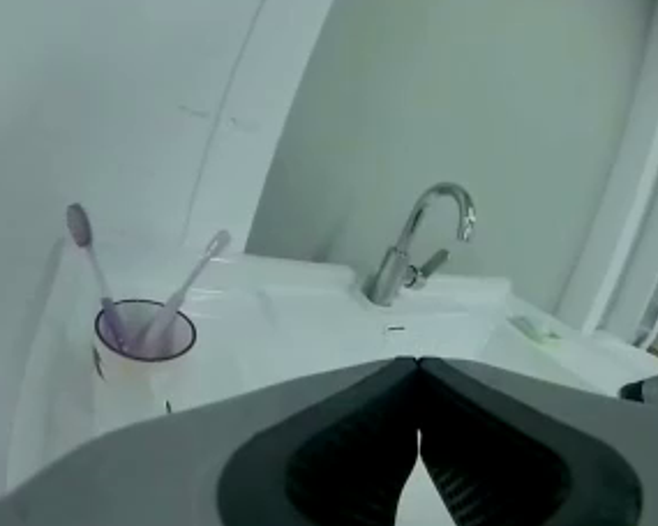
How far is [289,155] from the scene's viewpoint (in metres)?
0.674

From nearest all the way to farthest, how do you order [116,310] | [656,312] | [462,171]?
[116,310] → [462,171] → [656,312]

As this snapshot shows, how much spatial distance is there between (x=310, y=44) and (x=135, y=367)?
45.4 cm

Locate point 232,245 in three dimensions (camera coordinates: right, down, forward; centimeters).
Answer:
(-15.0, -2.4, 55.0)

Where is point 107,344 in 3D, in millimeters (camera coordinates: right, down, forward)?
(-155, 61, 240)

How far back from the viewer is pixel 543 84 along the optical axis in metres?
0.856

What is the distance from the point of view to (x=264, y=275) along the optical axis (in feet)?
1.867

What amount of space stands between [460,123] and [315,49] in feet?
1.401

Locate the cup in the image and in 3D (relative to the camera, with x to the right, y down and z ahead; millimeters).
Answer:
(141,337), at (-142, 59, 265)

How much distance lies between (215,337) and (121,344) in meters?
0.192

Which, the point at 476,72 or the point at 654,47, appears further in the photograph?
the point at 654,47

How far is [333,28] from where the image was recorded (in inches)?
23.10

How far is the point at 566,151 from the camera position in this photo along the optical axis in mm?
1037

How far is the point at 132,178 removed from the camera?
1.486 feet

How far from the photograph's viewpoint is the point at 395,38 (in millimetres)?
636

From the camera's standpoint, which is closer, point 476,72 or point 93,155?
point 93,155

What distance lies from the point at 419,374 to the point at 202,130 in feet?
1.511

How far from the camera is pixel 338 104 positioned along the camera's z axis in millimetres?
664
